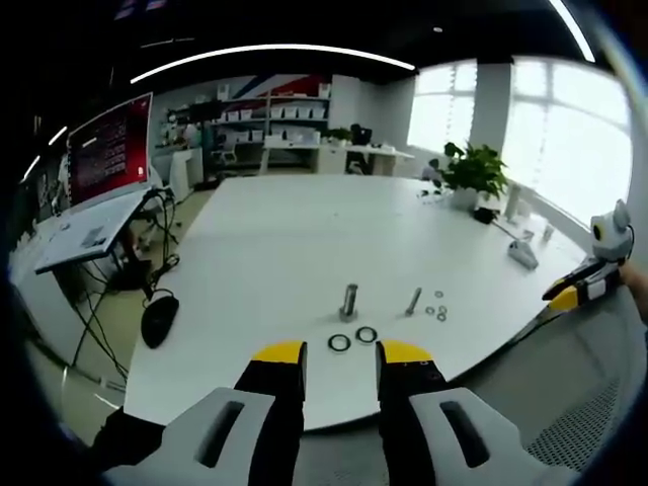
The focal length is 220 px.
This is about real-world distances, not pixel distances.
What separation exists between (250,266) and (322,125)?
5.344m

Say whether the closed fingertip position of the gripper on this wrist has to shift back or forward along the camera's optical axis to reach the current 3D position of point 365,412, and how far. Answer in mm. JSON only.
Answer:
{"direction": "forward", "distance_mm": 89}

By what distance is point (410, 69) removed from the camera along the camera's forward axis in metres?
3.346

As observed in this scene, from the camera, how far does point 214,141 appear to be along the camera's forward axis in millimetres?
3498

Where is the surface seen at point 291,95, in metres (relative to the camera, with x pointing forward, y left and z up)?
(4.262, 1.150, 3.758)

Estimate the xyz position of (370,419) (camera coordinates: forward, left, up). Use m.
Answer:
(0.211, -0.042, -0.222)

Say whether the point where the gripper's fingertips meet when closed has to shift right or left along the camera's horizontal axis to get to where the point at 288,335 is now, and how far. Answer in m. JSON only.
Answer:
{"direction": "left", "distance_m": 0.075}

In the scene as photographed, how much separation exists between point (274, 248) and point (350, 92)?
5.747 m

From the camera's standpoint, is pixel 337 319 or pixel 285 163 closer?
pixel 337 319

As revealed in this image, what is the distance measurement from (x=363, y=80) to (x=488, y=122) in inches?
152.70

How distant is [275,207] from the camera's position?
748mm

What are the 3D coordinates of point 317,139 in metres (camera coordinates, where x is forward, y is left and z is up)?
(3.114, 0.322, 1.729)

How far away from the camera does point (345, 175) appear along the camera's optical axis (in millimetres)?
1260

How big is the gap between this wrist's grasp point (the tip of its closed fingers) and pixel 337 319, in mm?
236

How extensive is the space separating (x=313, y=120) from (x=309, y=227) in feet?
16.850

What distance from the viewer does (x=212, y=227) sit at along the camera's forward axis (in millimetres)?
583

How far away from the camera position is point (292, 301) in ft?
1.232

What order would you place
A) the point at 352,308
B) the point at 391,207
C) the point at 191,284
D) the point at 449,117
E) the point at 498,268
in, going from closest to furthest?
the point at 352,308 < the point at 191,284 < the point at 498,268 < the point at 391,207 < the point at 449,117

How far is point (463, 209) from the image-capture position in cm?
97.9

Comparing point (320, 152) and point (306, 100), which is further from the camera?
point (306, 100)

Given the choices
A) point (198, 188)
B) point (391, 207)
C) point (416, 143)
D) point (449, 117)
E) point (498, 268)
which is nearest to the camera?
point (498, 268)

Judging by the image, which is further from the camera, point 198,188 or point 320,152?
point 198,188

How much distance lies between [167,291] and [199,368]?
0.209m

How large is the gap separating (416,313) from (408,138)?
461.5cm

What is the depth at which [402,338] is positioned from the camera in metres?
0.322

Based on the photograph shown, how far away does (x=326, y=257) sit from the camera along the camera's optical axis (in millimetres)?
504

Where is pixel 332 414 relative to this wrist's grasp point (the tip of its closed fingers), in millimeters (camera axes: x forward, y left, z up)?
(85, 4, -157)
